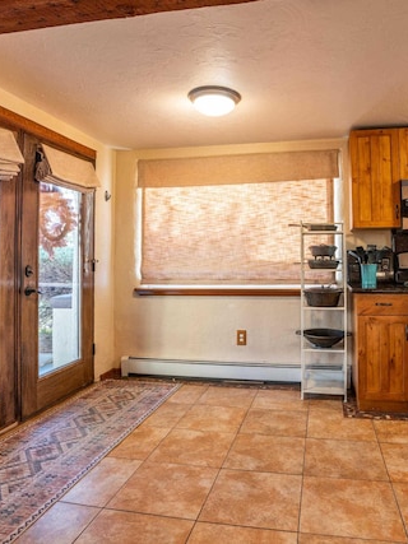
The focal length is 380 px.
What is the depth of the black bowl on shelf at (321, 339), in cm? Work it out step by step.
Edges: (298, 333), (345, 333)
True size ≈ 37.0 cm
Size in the image = 345 - 298 = 47 px
Depth = focal length × true size / size in the image = 380 × 37.0 / 47 = 299.1 cm
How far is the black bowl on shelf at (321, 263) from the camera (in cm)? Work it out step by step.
Edges: (307, 263), (339, 263)
True size ≈ 25.4 cm
Size in the image = 339 - 307 = 32 px
Depth = focal length × true size / size in the image = 380 × 25.4 / 32 = 301.6 cm
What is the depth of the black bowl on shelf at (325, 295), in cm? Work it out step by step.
Edges: (303, 295), (341, 297)
True size ≈ 29.5 cm
Size in the image = √((341 - 303)² + (297 - 295)²) = 38 px
Depth = focal length × true size / size in the image = 380 × 29.5 / 38 = 295.0 cm
